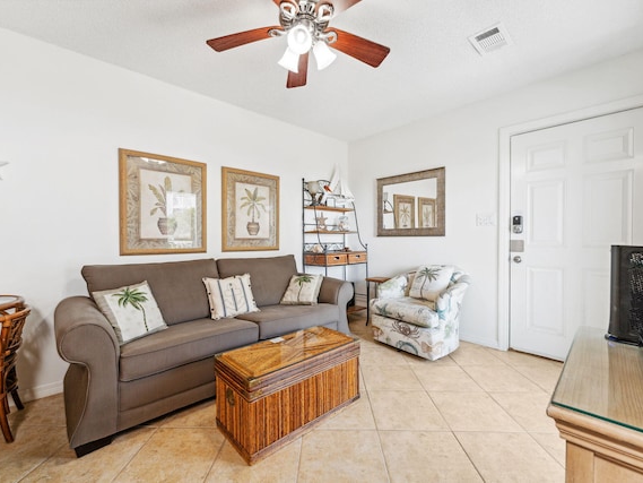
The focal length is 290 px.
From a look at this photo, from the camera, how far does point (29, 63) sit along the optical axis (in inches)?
81.2

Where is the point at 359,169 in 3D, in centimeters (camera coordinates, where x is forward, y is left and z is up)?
(423, -55, 104)

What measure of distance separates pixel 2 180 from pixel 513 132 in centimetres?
415

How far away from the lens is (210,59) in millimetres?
2323

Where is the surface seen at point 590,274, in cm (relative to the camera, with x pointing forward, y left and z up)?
(246, -224, -27)

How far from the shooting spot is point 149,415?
5.69 feet

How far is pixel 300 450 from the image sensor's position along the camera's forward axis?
1.56 meters

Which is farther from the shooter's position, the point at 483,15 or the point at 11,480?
the point at 483,15

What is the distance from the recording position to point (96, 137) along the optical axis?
2321 mm

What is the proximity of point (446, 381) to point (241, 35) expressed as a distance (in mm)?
2756

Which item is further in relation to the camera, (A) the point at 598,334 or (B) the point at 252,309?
(B) the point at 252,309

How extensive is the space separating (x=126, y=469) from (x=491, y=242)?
3293 mm

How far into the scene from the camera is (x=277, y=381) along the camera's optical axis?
1547mm

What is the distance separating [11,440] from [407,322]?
2.80 meters

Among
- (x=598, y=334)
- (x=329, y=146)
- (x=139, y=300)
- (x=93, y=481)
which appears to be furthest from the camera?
(x=329, y=146)

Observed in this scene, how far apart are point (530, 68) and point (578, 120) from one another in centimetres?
60

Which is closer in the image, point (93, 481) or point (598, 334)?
point (598, 334)

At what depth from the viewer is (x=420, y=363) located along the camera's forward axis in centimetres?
261

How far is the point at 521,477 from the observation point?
4.53 feet

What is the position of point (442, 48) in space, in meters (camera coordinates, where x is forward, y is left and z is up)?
(2.16, -0.89, 1.42)

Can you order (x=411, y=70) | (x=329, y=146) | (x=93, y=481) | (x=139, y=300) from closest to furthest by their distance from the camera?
(x=93, y=481) < (x=139, y=300) < (x=411, y=70) < (x=329, y=146)

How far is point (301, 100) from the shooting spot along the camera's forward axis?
3.01 metres

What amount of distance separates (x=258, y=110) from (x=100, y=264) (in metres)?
2.16
